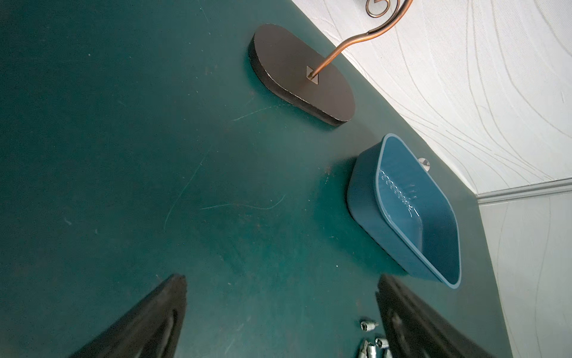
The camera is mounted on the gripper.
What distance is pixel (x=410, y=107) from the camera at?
roughly 52.1 cm

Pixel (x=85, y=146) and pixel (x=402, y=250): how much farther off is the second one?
roughly 13.7 cm

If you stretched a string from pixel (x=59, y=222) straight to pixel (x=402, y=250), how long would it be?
roughly 37.9 cm

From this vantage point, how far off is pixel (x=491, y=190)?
roughly 70.8 cm

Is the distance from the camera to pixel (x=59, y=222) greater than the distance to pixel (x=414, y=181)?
no

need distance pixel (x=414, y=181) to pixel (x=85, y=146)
roughly 46.6 cm

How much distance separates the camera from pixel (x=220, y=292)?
roughly 18.7 cm

